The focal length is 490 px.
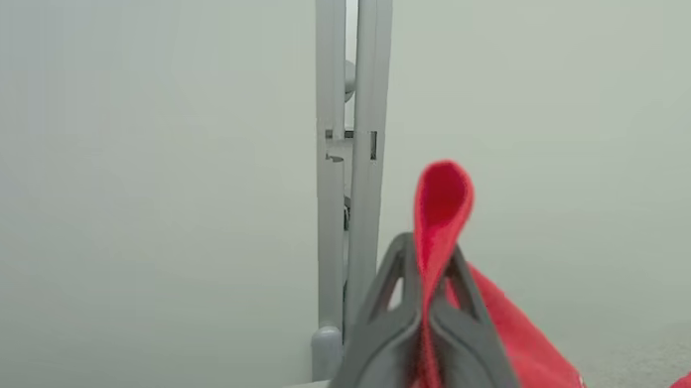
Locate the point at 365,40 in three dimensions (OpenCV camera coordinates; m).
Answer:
(0.024, -0.168, 0.541)

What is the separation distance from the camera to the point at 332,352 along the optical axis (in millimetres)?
641

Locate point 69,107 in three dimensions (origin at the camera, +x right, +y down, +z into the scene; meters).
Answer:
(-0.261, -0.082, 0.498)

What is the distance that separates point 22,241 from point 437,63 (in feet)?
1.573

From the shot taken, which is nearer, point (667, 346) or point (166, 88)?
point (667, 346)

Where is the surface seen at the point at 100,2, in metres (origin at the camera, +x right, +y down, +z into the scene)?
(-0.221, -0.174, 0.477)

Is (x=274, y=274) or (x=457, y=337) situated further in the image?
(x=274, y=274)

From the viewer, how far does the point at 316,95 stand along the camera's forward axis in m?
0.546

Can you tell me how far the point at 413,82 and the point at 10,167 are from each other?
0.418 metres

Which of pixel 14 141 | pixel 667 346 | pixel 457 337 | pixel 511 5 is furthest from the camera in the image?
pixel 511 5

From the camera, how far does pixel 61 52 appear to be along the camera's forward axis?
483mm

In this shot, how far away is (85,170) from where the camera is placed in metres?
0.519

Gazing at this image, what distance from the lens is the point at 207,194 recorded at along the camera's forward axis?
553mm

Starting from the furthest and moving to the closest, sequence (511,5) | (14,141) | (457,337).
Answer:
1. (511,5)
2. (14,141)
3. (457,337)

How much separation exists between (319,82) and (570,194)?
0.391 meters

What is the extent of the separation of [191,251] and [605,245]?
596 mm

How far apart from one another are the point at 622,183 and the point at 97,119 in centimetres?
68.0

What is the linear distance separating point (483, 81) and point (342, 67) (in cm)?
17.5

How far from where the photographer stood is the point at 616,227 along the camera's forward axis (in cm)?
70.5

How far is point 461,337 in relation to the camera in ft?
0.243

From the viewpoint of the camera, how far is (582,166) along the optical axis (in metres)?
0.654

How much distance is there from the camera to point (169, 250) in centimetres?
56.3

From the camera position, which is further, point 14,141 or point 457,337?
point 14,141
